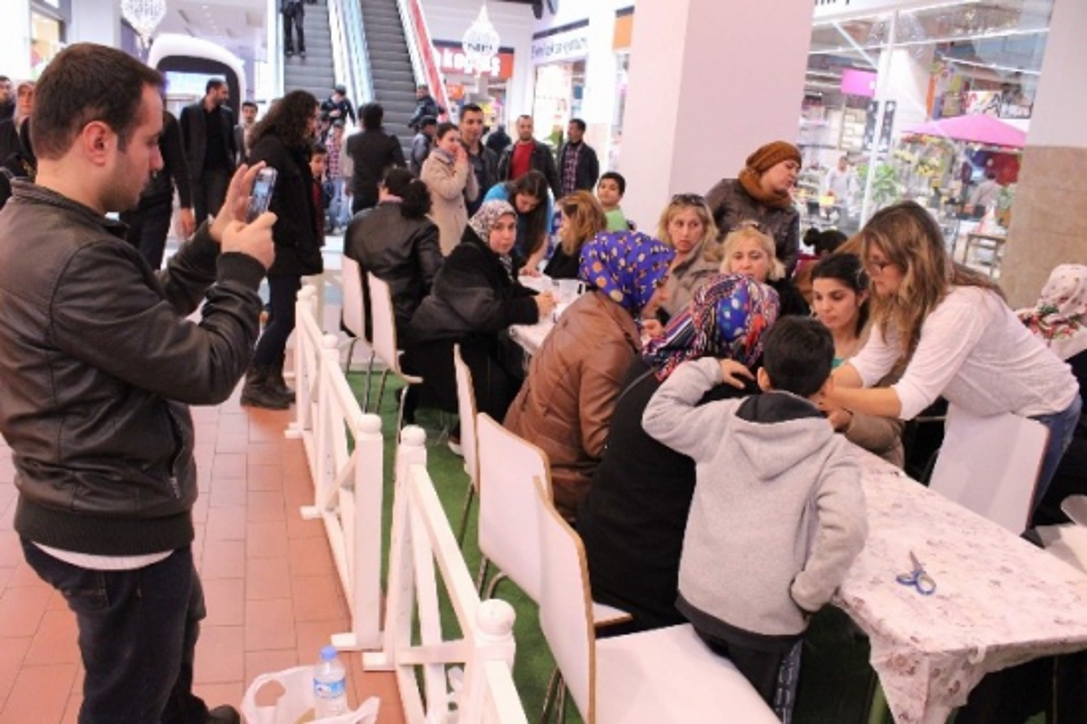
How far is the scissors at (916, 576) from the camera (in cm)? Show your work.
Edges: (897, 574), (933, 593)
Actual span across the view ≈ 8.0 cm
Span in the image = √((933 - 897)² + (593 - 574)²) = 41 px
Focal length ≈ 890 px
Distance from the camera = focal length · actual span / span in the image = 890 · 8.0 / 41 = 173.7 cm
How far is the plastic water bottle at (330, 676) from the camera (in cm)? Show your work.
Edges: (326, 645), (332, 716)
Actual span across the view ≈ 16.2 cm
Span in the image = √((332 - 326)² + (716 - 645)²) = 71 px
Distance from the camera = focal length · actual span / span in the image = 890 · 16.2 / 71 = 203.1 cm
